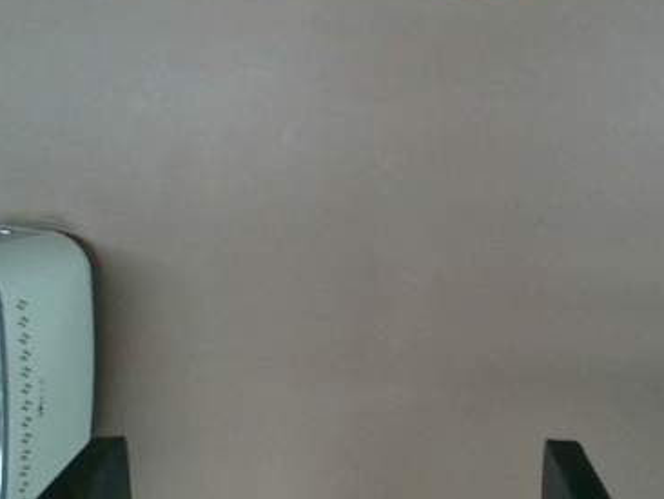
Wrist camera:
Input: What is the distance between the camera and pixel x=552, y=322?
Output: Around 0.663 meters.
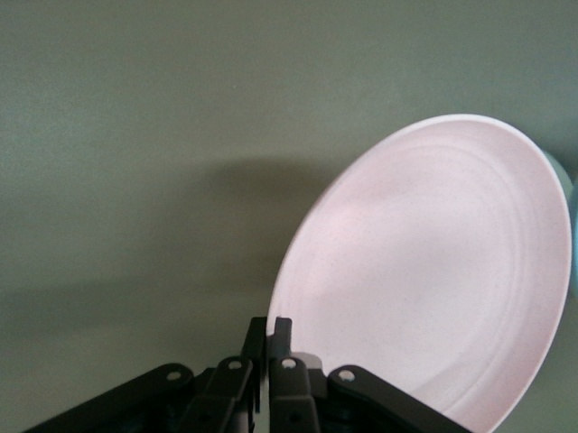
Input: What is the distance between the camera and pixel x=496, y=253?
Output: Around 0.223 meters.
